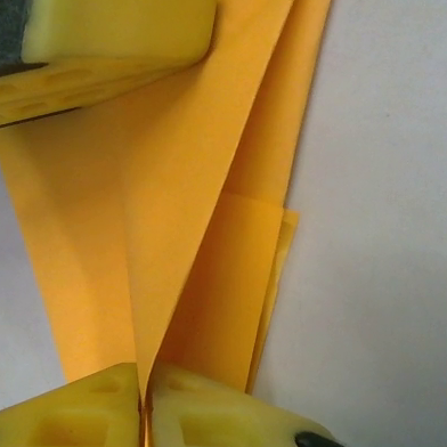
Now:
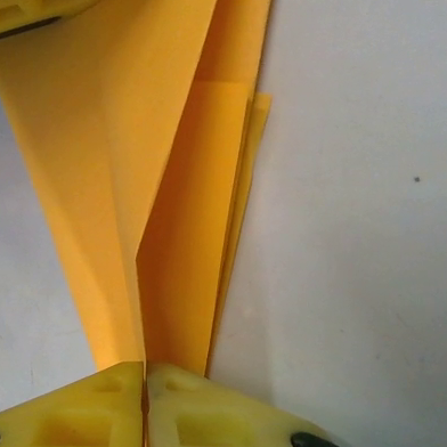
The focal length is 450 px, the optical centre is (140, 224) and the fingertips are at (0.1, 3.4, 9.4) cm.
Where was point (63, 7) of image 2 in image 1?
[82, 101]
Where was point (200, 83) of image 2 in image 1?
[228, 195]
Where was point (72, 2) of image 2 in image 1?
[91, 98]
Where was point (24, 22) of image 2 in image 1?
[44, 112]
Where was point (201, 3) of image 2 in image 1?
[230, 118]
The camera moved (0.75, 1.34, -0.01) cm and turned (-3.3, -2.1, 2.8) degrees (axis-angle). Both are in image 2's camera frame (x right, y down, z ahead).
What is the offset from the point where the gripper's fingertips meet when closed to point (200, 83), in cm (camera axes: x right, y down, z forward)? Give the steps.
Match in image 1: (228, 195)
Lens distortion: small
Without the rotation = (228, 195) rotated by (3.3, 2.1, -2.8) degrees = (244, 164)
Disparity in y = 164 − 83 = 81 px
Pixels from centre = 164 − 224 = -60 px
Depth = (focal length × move down − pixels from centre × move ahead) ÷ disparity = (450 × 1.34 − (-60) × (-0.01)) ÷ 81 = (603 − 0.6) ÷ 81 = 602.4 ÷ 81 = 7.4 cm
Right of the camera = (x − centre x) × depth ÷ focal length = (200 − 140) × 7.4 ÷ 450 = 1.0 cm
Down from the camera = (y − centre y) × depth ÷ focal length = (83 − 224) × 7.4 ÷ 450 = -2.3 cm
From the fingertips = (right, down, depth) − fingertips = (1.0, -2.3, 7.4) − (0.1, 3.4, 9.4) = (0.9, -5.7, -2.0) cm
Between the fingers? no
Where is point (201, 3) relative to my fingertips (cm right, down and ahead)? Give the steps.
Match in image 1: (230, 118)
Lens distortion: small
Without the rotation = (230, 118) rotated by (3.3, 2.1, -2.8) degrees = (243, 84)
Disparity in y = 84 − 3 = 81 px
Pixels from centre = 84 − 224 = -140 px
Depth = (focal length × move down − pixels from centre × move ahead) ÷ disparity = (450 × 1.34 − (-140) × (-0.01)) ÷ 81 = (603 − 1.4) ÷ 81 = 601.6 ÷ 81 = 7.4 cm
Right of the camera = (x − centre x) × depth ÷ focal length = (201 − 140) × 7.4 ÷ 450 = 1.0 cm
Down from the camera = (y − centre y) × depth ÷ focal length = (3 − 224) × 7.4 ÷ 450 = -3.6 cm
From the fingertips = (right, down, depth) − fingertips = (1.0, -3.6, 7.4) − (0.1, 3.4, 9.4) = (0.9, -7.0, -2.0) cm
Between the fingers? no
